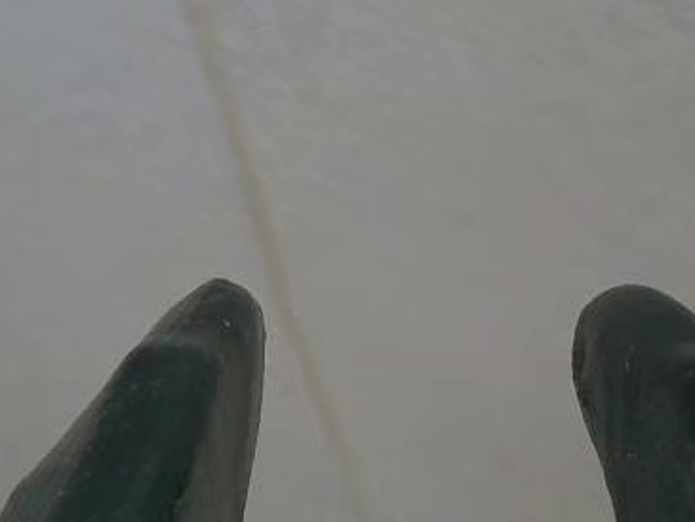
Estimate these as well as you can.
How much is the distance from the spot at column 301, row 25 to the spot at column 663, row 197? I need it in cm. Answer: 13.9 cm
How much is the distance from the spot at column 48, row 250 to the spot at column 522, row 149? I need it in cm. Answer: 21.3 cm
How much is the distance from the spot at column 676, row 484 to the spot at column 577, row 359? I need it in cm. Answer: 3.4 cm
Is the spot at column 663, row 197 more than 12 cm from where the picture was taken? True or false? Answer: true
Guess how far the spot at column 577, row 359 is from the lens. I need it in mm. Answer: 104 mm
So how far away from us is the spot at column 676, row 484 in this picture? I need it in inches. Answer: 2.8 in
